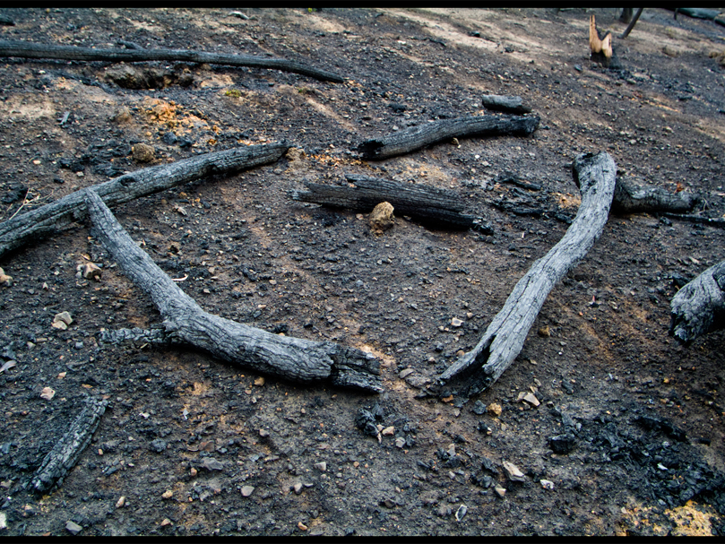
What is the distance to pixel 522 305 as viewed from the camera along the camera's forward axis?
350 centimetres

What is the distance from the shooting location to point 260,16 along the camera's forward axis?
9.76 metres

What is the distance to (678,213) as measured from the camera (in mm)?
5790

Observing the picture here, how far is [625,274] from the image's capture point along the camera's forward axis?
15.1 feet

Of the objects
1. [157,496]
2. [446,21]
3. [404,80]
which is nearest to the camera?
[157,496]

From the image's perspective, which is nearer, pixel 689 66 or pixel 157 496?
pixel 157 496

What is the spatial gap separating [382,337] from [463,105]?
550 centimetres

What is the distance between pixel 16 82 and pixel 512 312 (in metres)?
6.59

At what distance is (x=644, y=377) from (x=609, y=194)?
2309 mm

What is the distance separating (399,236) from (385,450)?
2415 millimetres

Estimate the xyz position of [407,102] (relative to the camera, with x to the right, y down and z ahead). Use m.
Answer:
(0.73, -2.77, 7.43)

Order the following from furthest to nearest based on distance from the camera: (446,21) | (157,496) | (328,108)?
(446,21)
(328,108)
(157,496)

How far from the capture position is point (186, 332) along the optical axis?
9.97 ft

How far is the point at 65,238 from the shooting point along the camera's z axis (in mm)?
3951

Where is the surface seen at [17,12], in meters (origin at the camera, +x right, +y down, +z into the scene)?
(-6.01, -4.51, 7.75)

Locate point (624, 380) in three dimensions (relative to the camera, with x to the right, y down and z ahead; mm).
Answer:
(1972, 818, 3467)

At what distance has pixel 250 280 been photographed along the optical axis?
155 inches

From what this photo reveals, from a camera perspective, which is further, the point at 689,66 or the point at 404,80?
the point at 689,66

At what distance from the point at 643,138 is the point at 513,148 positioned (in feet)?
8.90

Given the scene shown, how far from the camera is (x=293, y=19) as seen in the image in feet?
33.2

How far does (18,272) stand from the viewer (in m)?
3.57

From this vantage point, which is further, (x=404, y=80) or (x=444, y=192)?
(x=404, y=80)

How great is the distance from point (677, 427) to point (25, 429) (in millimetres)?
4093
